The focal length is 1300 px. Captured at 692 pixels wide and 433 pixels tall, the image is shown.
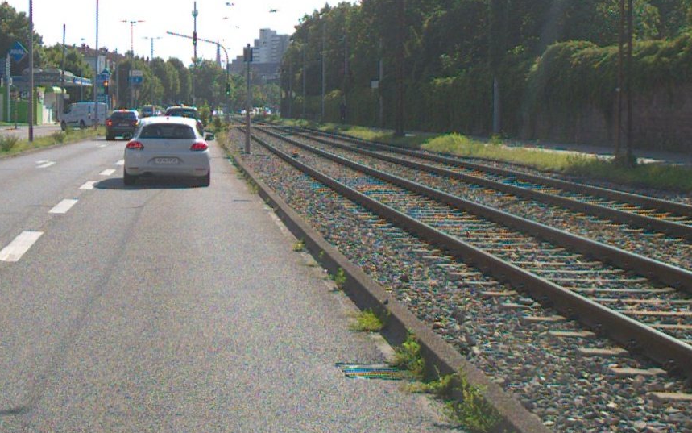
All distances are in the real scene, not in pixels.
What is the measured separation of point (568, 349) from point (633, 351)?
0.38 meters

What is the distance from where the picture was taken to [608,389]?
7305 mm

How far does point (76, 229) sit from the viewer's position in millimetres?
16490

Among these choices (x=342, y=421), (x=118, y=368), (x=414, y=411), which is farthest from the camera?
(x=118, y=368)

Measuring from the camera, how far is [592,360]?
8.04 meters

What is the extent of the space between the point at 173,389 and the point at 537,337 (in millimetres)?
2655

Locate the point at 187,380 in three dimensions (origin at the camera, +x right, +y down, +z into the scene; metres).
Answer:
(-0.91, 0.90, 7.51)

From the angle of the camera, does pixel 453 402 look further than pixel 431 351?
No

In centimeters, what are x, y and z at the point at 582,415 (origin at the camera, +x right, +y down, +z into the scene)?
(115, 92, 667)

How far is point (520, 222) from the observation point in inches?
680

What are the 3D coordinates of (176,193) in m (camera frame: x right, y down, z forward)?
(-3.11, -0.38, 23.77)

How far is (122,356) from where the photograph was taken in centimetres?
817

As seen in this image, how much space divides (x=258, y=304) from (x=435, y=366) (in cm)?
292

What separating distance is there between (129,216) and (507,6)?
182ft

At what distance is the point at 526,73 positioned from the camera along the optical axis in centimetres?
5616

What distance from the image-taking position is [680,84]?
133 feet

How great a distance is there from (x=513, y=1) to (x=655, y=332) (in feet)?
201

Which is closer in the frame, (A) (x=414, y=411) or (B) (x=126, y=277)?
(A) (x=414, y=411)

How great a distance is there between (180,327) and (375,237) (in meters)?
6.56

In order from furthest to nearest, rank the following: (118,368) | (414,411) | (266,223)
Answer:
1. (266,223)
2. (118,368)
3. (414,411)

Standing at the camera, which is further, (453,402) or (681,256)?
(681,256)

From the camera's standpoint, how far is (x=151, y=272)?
12.4 meters

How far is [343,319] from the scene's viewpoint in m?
9.95
